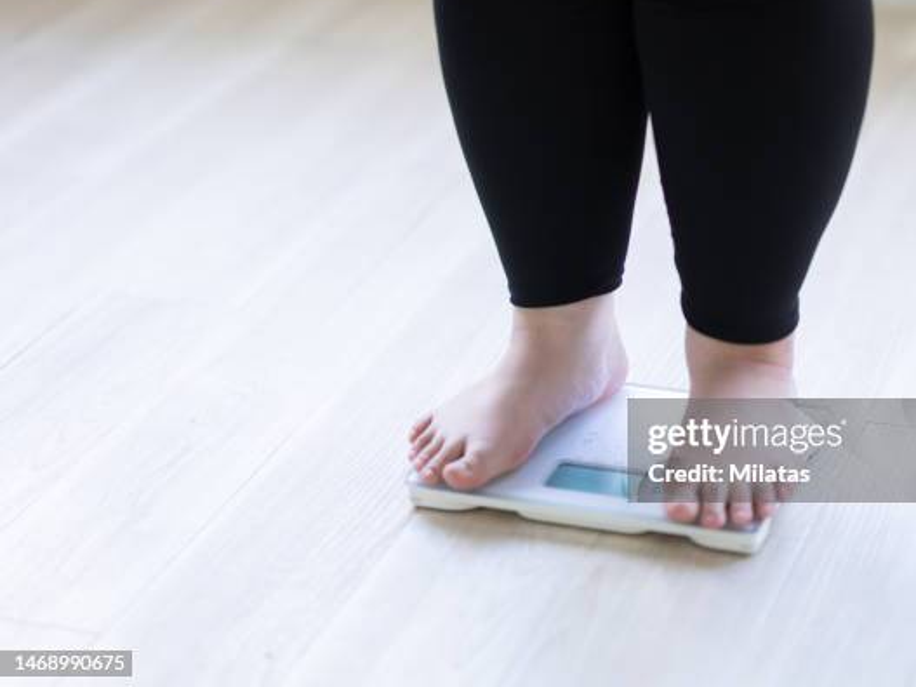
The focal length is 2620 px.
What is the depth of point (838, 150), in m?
1.887
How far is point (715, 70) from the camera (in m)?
1.846
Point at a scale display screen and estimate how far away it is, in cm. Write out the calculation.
Position in the image: (593, 479)
Edge pixels: (550, 477), (637, 482)
Apparent size = sqrt((637 - 550)^2 + (482 - 477)^2) = 87 px
True size ≈ 6.7 cm
Distance = focal length * true size / apparent size = 2620 * 6.7 / 87 = 201.8 cm
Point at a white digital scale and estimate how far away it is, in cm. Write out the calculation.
Position in the image: (588, 482)
Edge pixels: (414, 472), (769, 520)
Apparent size = sqrt((769 - 414)^2 + (520 - 472)^2) = 358 px
True size ≈ 27.6 cm
Distance = focal length * true size / apparent size = 2620 * 27.6 / 358 = 202.0 cm
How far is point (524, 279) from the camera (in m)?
2.043
